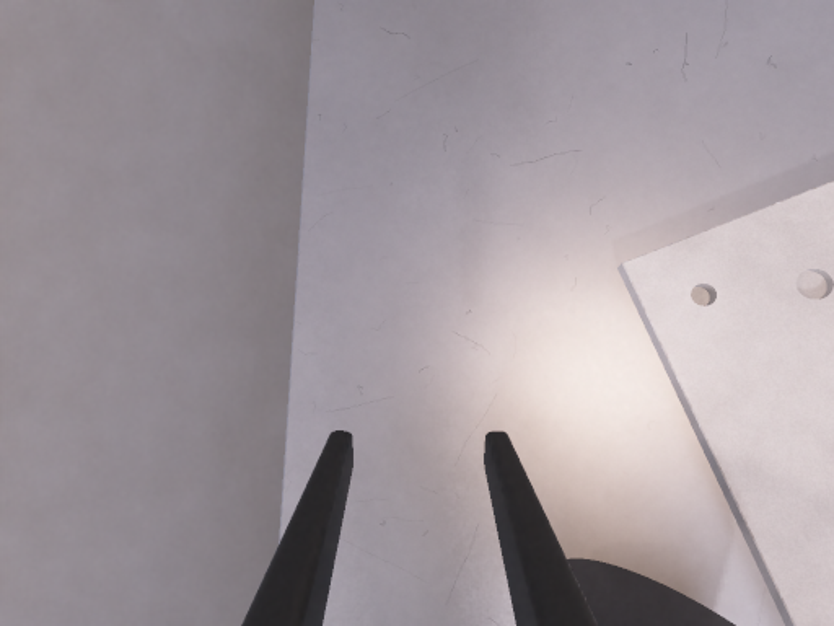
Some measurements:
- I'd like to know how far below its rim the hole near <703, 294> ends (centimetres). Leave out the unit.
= 0.7
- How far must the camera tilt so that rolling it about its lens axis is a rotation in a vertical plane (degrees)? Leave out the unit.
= 74
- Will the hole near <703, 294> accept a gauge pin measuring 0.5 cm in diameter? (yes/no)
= yes
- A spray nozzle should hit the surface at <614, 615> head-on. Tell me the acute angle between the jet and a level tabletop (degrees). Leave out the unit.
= 0
